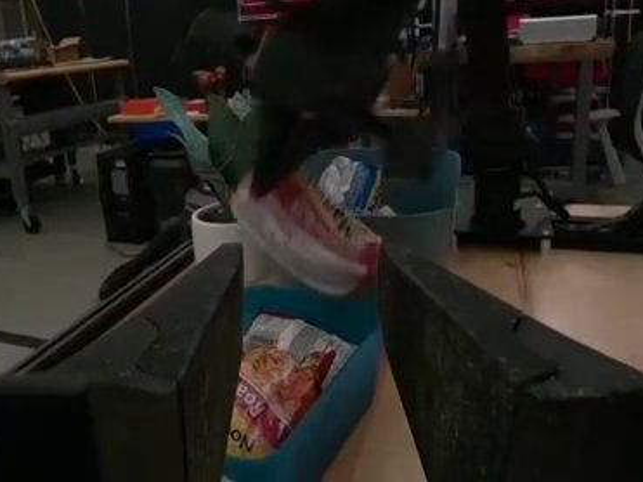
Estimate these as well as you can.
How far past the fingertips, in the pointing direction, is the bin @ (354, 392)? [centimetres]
Approx. 21.9 centimetres.

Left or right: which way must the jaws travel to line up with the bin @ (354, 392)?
right

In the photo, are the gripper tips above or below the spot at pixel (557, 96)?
Below.

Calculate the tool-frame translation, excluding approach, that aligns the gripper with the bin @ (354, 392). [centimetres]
4.9 centimetres to the right / 22.1 centimetres down.

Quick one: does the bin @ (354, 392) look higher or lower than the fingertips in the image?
Lower.

